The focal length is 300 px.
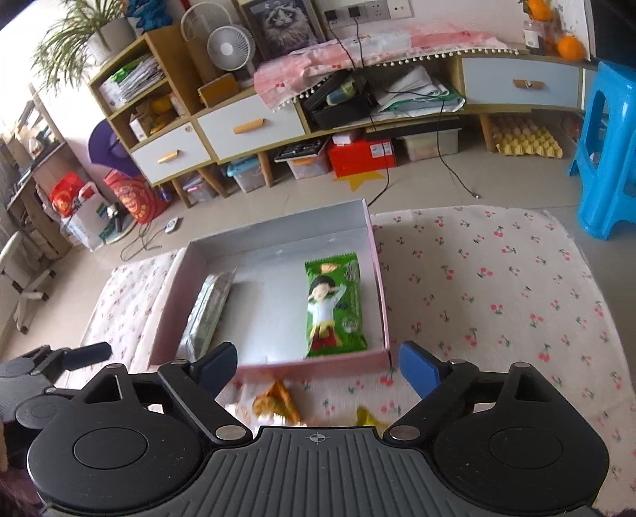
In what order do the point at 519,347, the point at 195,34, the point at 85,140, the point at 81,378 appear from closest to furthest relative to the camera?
1. the point at 519,347
2. the point at 81,378
3. the point at 195,34
4. the point at 85,140

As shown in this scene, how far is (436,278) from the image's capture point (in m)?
0.298

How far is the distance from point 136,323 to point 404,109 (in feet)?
2.996

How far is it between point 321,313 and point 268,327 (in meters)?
0.090

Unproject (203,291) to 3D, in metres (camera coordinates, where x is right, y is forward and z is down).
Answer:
(-0.140, 0.342, 0.022)

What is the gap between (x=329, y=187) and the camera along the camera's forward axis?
1.041 m

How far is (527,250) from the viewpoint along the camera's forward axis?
278 mm

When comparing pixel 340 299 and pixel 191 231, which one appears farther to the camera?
pixel 191 231

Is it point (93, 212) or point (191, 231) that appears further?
point (93, 212)

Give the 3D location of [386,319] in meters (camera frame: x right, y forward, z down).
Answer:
(0.055, 0.236, 0.037)

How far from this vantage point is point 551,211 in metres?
0.673

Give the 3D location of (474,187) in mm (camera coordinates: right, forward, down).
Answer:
(495, 823, -276)

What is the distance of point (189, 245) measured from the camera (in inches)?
15.39

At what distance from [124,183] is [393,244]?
1.436 meters

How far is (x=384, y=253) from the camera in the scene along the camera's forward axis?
1.118 ft

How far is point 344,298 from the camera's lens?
262 mm

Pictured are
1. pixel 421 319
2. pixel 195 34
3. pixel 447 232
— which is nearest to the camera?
pixel 421 319

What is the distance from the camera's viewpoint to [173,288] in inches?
13.57

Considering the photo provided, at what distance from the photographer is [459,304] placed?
27.0 centimetres

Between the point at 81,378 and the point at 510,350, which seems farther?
the point at 81,378

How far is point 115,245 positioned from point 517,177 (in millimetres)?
1948

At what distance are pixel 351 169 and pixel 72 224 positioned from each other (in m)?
1.630

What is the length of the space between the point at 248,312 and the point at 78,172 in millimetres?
1959
